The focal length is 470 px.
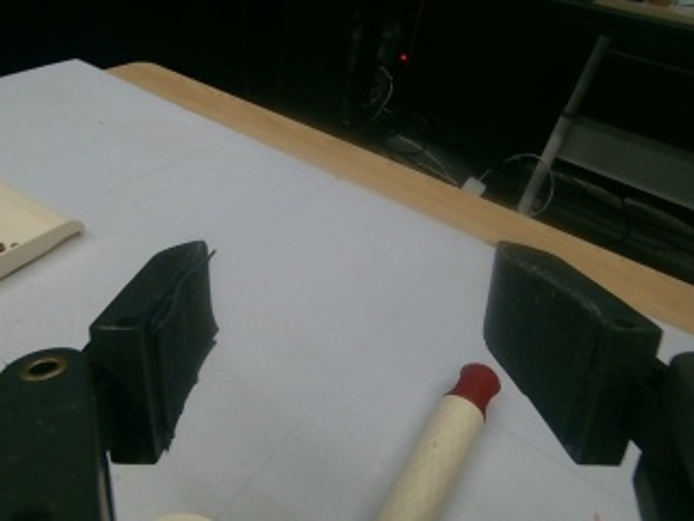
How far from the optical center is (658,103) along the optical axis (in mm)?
1374

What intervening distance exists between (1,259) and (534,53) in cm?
163.8

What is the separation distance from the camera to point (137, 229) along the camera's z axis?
0.332 metres

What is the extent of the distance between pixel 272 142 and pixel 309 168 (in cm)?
8.8

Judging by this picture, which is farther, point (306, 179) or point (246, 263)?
point (306, 179)

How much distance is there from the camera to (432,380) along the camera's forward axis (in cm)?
27.0

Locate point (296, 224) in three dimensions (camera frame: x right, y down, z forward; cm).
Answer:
(-4.0, -2.8, 36.4)

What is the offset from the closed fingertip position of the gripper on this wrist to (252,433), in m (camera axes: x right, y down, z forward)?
(-0.047, 0.079, 0.117)

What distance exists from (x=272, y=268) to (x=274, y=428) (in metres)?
0.120

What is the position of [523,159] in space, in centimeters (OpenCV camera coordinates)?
(61.6, -35.4, 170.2)

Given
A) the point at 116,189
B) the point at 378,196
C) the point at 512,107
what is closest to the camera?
the point at 116,189

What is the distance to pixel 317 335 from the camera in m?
0.283

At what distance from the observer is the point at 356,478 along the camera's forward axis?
0.725ft

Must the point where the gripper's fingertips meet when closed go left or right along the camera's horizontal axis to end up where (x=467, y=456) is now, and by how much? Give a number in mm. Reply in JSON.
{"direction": "right", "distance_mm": 56}

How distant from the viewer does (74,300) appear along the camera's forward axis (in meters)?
0.274

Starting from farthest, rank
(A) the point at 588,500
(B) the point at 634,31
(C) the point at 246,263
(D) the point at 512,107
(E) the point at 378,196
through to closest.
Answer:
(D) the point at 512,107
(B) the point at 634,31
(E) the point at 378,196
(C) the point at 246,263
(A) the point at 588,500

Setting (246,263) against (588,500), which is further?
(246,263)

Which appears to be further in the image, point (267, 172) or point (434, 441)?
point (267, 172)

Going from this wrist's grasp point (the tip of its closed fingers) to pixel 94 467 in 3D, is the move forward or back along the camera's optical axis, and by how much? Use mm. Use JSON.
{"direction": "back", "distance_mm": 64}

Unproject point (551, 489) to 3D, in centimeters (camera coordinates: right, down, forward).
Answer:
(9.7, 10.9, 23.2)

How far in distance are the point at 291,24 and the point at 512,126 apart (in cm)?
82.9

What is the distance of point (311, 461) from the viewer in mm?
223

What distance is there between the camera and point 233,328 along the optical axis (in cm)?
27.7

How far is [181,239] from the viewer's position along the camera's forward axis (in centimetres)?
33.1

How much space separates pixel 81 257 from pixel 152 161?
0.133 metres

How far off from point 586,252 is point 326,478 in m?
0.315

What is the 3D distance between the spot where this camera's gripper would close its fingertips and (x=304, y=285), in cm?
20.3
